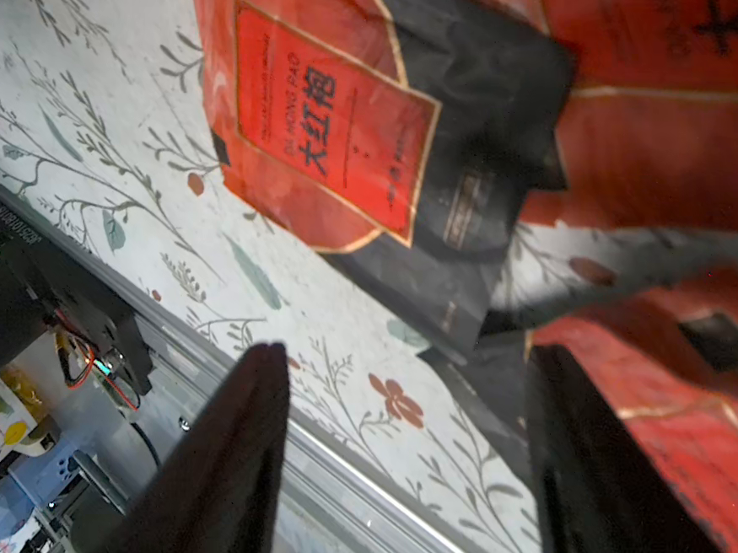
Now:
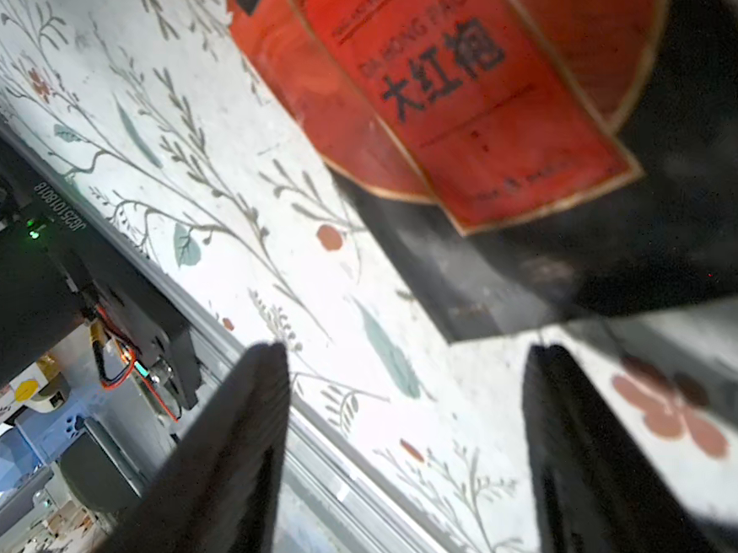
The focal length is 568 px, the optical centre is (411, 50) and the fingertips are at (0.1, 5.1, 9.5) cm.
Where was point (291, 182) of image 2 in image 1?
[163, 144]
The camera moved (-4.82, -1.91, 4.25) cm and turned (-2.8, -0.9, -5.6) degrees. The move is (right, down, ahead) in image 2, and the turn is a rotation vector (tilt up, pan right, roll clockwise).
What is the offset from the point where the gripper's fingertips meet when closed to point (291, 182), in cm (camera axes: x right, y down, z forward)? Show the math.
In image 1: (163, 144)
Lens distortion: small
With the camera's turn undone = (163, 144) rotated by (2.8, 0.9, 5.6) degrees = (168, 91)
Parallax in x = 168 − 291 = -123 px
Pixels from centre = 168 − 411 = -243 px
Depth = (focal length × move right − pixels from centre × move ahead) ÷ parallax = (568 × (-4.82) − (-243) × 4.25) ÷ (-123) = (-2737.76 − (-1032.75)) ÷ (-123) = -1705.01 ÷ (-123) = 13.9 cm
Right of the camera ≈ -2.9 cm
Down from the camera ≈ 3.0 cm
Offset = (right, down, depth) − fingertips = (-2.9, 3.0, 13.9) − (0.1, 5.1, 9.5) = (-3.0, -2.1, 4.4) cm
Between the fingers? no
